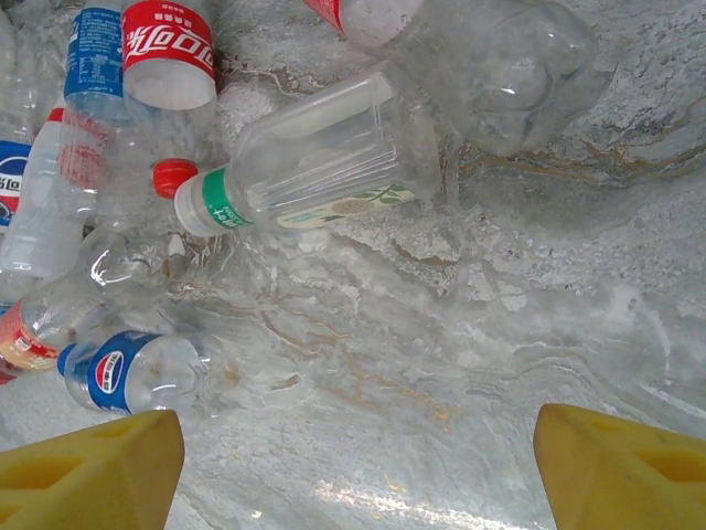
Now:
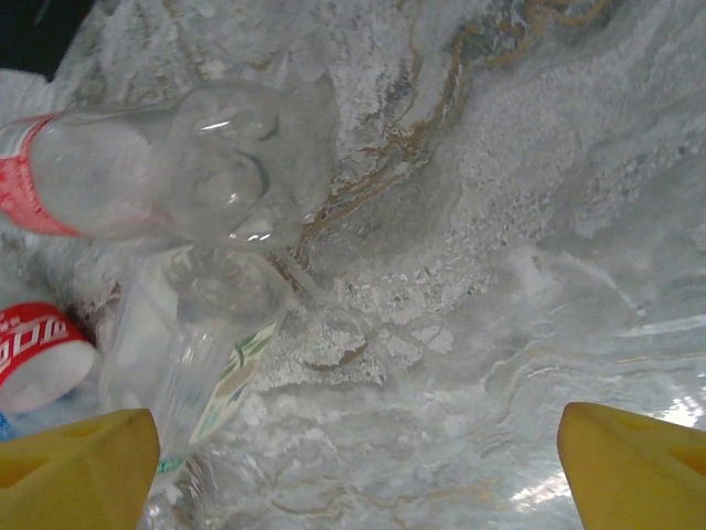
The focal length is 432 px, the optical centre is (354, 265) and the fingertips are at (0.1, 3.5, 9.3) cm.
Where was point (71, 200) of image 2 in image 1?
out of view
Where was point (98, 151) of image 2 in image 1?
out of view
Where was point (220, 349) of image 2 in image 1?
[387, 176]
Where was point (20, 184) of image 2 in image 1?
out of view
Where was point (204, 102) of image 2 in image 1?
[559, 17]
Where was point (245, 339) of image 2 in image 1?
[399, 186]
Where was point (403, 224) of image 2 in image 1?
[564, 210]
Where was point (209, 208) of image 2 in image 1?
[485, 76]
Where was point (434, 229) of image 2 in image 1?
[583, 230]
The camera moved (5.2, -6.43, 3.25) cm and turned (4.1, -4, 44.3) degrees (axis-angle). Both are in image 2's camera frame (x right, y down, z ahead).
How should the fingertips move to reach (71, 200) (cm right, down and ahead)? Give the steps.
Same point in image 1: out of view, so can't triangulate
Depth ≈ 18.1 cm
Right of the camera ≈ -12.0 cm
Down from the camera ≈ -2.8 cm
Offset = (right, down, depth) − fingertips = (-12.0, -2.8, 18.1) − (0.1, 3.5, 9.3) = (-12.1, -6.3, 8.8) cm
Would closing now pinch that exact spot? no
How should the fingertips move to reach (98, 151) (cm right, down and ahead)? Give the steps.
Same point in image 1: out of view, so can't triangulate
Depth ≈ 17.0 cm
Right of the camera = (x − centre x) × depth / focal length = (98 − 354) × 17.0 / 432 = -10.1 cm
Down from the camera = (y − centre y) × depth / focal length = (151 − 265) × 17.0 / 432 = -4.5 cm
Offset = (right, down, depth) − fingertips = (-10.1, -4.5, 17.0) − (0.1, 3.5, 9.3) = (-10.2, -8.0, 7.7) cm
Would closing now pinch that exact spot? no
